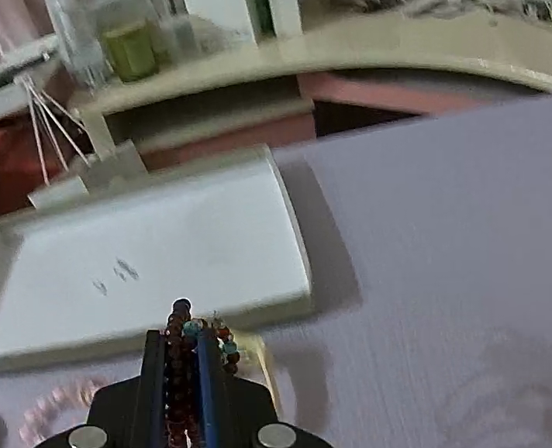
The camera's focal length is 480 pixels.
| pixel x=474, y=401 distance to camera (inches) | 10 |
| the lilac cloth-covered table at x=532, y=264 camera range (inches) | 12 |
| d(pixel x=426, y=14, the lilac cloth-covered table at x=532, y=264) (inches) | 25 |
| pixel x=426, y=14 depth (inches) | 31 |
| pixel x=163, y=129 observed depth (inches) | 32 |
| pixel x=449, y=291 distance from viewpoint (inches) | 12 |
